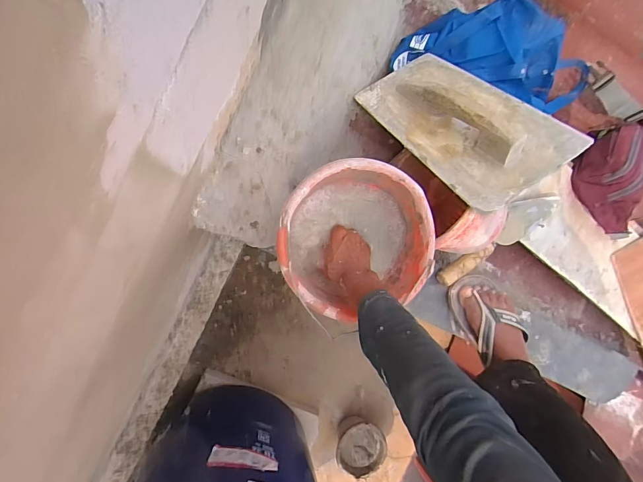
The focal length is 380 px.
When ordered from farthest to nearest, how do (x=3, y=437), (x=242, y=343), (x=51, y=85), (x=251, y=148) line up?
(x=242, y=343) → (x=251, y=148) → (x=3, y=437) → (x=51, y=85)

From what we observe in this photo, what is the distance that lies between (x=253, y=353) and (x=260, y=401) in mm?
246

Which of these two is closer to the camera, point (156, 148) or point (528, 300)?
point (156, 148)

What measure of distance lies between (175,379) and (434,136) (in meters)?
1.31

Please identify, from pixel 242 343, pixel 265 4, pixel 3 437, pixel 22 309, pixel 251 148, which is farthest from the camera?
pixel 242 343

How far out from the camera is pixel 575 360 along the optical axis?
0.85m

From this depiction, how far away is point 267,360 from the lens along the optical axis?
1.71 metres

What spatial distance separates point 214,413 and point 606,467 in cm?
122.2

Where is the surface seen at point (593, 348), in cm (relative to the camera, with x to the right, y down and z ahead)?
(61.5, 24.3, 85.7)

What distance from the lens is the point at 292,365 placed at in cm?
173.0

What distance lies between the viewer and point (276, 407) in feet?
4.84

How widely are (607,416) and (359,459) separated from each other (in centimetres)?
103.7

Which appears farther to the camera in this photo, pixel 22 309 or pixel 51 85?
pixel 22 309

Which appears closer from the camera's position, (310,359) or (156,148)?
(156,148)

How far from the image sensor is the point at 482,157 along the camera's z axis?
60.7cm

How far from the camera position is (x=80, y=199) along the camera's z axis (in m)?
0.23

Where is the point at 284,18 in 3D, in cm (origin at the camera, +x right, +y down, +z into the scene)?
(-6.1, -36.9, 62.9)

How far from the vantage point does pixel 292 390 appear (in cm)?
173.8

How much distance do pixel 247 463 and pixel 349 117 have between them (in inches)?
38.67

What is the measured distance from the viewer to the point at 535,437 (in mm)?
535

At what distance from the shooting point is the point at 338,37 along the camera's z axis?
0.67 metres

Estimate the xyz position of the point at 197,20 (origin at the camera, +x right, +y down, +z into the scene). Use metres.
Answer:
(-0.091, -0.161, 0.276)

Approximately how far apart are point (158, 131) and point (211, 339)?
1485 mm
